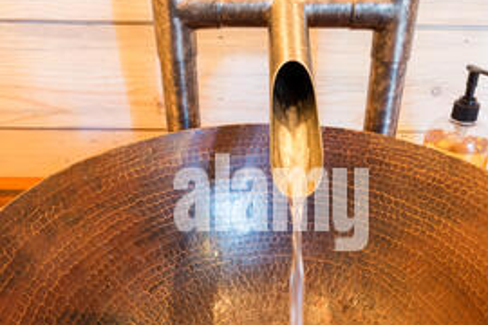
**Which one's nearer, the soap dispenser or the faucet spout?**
The faucet spout.

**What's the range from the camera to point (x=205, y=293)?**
65.9 cm.

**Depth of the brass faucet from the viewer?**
59.5 cm.

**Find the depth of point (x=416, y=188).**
64.7 cm.

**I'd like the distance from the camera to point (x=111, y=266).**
61.9 cm.

